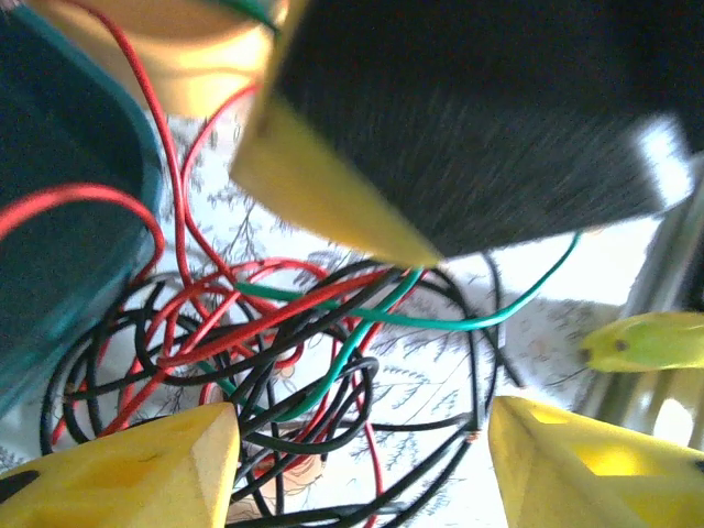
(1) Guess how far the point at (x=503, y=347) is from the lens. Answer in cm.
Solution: 23.0 cm
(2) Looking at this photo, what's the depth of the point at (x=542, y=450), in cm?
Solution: 6.8 cm
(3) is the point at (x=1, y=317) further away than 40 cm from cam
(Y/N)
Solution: N
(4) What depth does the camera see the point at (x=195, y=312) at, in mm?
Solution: 194 mm
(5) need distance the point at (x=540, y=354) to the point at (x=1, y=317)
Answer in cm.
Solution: 25.7 cm
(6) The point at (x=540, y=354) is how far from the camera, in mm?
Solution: 234 mm
